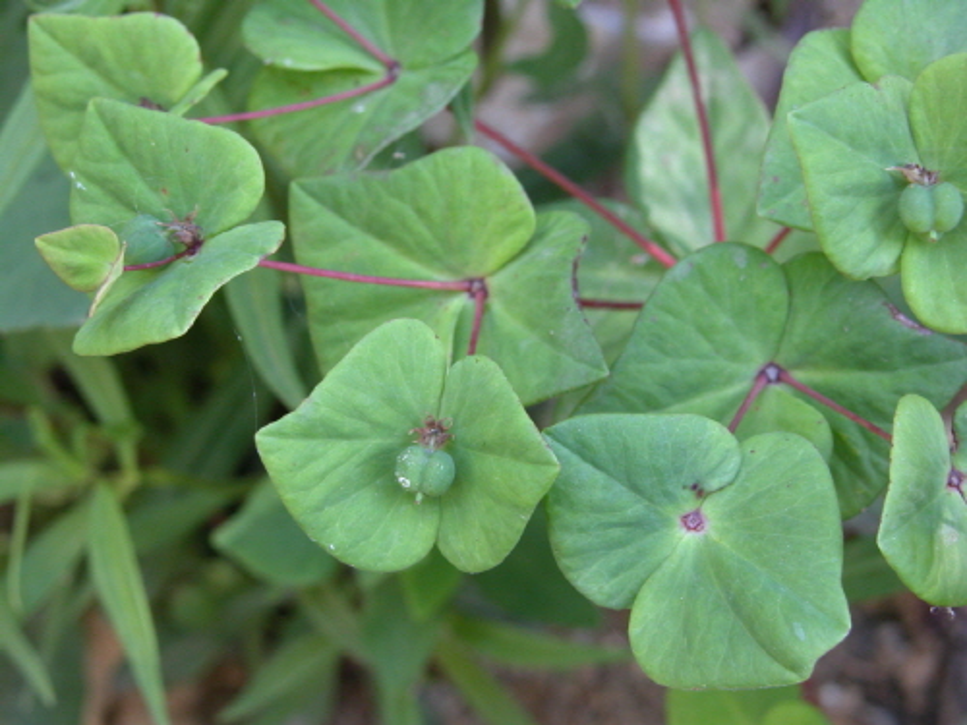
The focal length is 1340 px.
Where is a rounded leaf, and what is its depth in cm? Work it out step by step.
Position in the image: (703, 544)
Opposite edges: (552, 428), (830, 644)
Apparent size = √((830 − 552)² + (644 − 428)²) = 352 px
Real size ≈ 2.3 cm
Depth = focal length × real size / apparent size = 1340 × 2.3 / 352 = 8.8 cm
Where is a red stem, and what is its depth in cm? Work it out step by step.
Position in the image: (368, 277)
Opposite edges: (260, 265), (472, 289)
Apparent size = √((472 − 260)² + (289 − 265)²) = 213 px
Real size ≈ 1.6 cm
Depth = focal length × real size / apparent size = 1340 × 1.6 / 213 = 10.1 cm
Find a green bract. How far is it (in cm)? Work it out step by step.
Position in the image: (449, 248)
Opposite edges: (291, 202), (600, 352)
Apparent size = √((600 − 291)² + (352 − 202)²) = 343 px
Real size ≈ 2.6 cm
Depth = focal length × real size / apparent size = 1340 × 2.6 / 343 = 10.2 cm
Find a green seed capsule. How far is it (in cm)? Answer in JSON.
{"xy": [424, 470], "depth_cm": 8.7}
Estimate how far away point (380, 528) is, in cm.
8.9
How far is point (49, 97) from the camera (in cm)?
10.0
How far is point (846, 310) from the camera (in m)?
0.10
